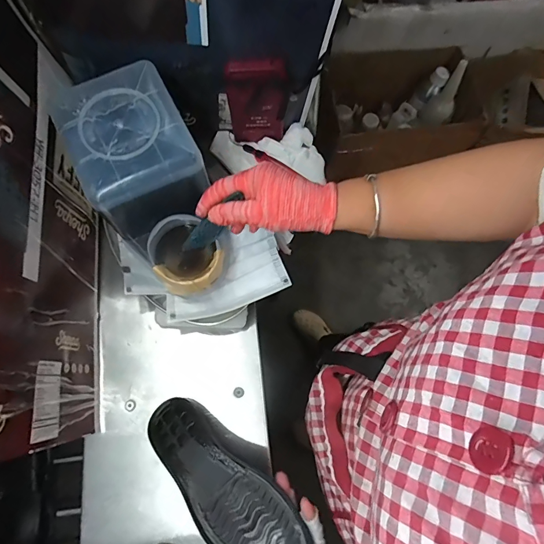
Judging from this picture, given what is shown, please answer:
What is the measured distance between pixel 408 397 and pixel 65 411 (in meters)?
0.387

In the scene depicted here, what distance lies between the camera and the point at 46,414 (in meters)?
0.400

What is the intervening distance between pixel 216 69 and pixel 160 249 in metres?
0.246

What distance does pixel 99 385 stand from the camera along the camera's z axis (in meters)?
0.515

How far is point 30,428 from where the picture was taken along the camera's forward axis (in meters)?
0.376

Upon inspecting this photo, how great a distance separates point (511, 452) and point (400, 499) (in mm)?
72

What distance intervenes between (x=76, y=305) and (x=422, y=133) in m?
0.998

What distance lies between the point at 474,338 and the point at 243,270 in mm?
347

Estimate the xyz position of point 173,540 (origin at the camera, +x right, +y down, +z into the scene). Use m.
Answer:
(-0.121, 0.331, 0.464)

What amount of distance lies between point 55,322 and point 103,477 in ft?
0.723

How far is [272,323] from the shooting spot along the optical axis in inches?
49.18

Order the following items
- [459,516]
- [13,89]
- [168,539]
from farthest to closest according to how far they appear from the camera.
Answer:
[168,539] → [13,89] → [459,516]

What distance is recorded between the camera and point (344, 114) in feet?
4.028

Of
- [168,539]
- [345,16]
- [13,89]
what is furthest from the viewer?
[345,16]

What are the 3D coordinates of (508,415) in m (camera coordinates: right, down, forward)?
(0.129, 0.078, 0.204)

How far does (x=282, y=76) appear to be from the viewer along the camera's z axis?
49.1 centimetres

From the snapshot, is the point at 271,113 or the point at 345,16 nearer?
the point at 271,113

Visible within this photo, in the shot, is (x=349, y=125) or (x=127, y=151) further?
(x=349, y=125)

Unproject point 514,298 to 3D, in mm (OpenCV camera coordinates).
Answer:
(144, 16, 223)

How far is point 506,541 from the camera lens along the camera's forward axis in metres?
0.174

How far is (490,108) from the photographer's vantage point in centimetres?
128.1

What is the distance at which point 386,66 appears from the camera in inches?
47.64

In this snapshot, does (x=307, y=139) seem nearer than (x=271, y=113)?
No
